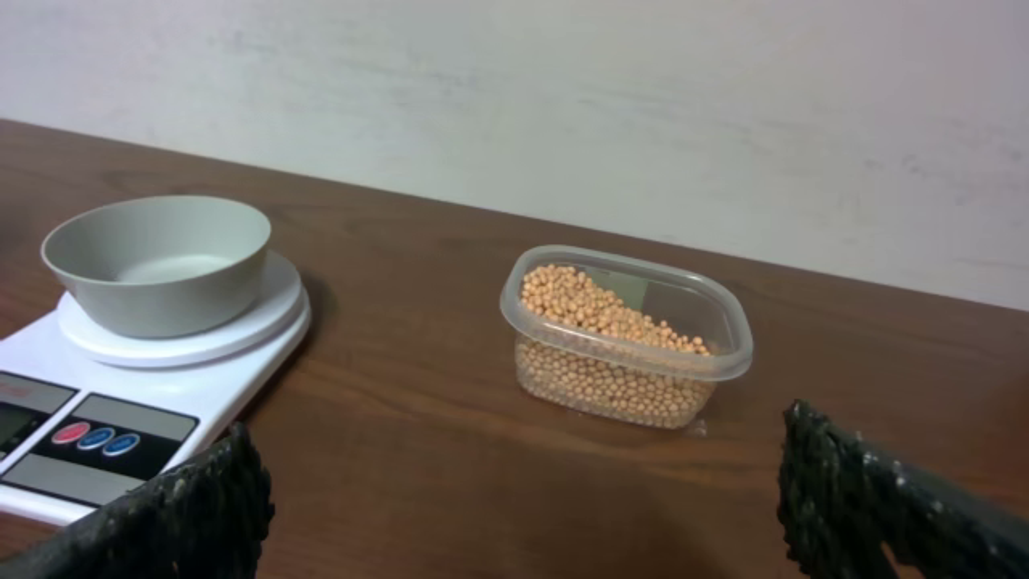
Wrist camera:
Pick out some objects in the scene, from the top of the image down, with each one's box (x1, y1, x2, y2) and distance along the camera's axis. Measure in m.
gray bowl: [42, 196, 270, 338], 0.361 m
clear plastic container: [500, 246, 752, 428], 0.301 m
white kitchen scale: [0, 253, 310, 524], 0.274 m

